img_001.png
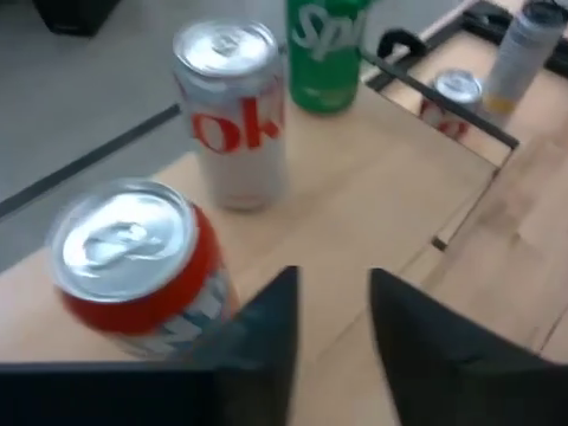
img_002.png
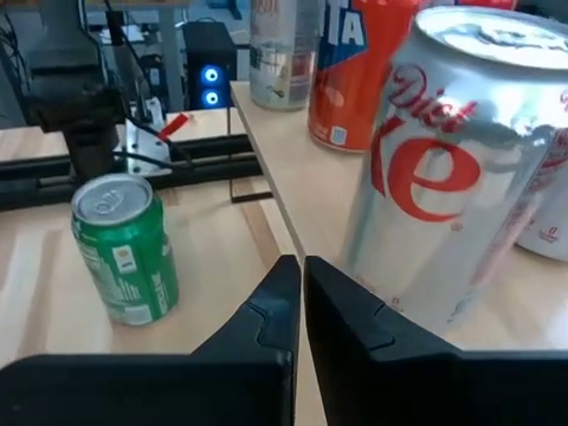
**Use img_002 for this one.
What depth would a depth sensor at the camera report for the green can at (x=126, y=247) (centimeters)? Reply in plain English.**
The z-distance from the camera to the green can at (x=126, y=247) is 26.0 centimeters.

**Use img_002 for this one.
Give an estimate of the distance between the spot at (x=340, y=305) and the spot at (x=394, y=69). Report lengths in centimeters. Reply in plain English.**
Straight-line distance, the spot at (x=340, y=305) to the spot at (x=394, y=69): 8.4 centimeters.

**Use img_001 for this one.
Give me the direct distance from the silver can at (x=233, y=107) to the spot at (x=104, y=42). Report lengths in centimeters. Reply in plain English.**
distance from the silver can at (x=233, y=107) to the spot at (x=104, y=42) is roughly 220.7 centimeters

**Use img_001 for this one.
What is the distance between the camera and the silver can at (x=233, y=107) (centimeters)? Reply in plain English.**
The distance between the lens and the silver can at (x=233, y=107) is 21.0 centimeters.

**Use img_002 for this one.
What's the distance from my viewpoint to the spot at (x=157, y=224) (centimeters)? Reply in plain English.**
Looking through the camera, the spot at (x=157, y=224) is about 27.3 centimeters away.

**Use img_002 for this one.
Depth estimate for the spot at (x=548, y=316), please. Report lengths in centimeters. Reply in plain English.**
From the lens, the spot at (x=548, y=316) is about 18.9 centimeters away.

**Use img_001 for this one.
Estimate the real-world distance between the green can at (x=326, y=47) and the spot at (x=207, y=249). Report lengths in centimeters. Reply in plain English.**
The 3D distance between the green can at (x=326, y=47) and the spot at (x=207, y=249) comes to 20.2 centimeters.

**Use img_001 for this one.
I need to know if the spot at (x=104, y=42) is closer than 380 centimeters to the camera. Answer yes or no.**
yes

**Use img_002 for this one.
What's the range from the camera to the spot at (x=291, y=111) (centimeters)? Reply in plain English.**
The camera is separated from the spot at (x=291, y=111) by 32.7 centimeters.

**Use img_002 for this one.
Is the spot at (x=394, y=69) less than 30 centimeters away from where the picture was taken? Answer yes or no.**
yes

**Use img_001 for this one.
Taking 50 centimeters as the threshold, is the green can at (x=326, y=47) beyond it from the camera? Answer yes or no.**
no

